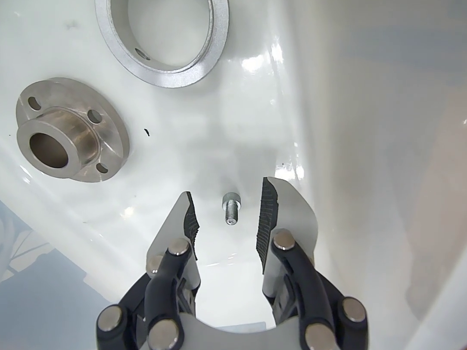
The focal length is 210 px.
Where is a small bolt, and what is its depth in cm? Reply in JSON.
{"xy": [229, 209], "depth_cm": 13.6}
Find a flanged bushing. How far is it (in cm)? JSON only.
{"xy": [71, 130], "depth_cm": 9.2}
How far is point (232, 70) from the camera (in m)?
0.095
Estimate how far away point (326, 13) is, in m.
0.076
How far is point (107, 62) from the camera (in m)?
0.092
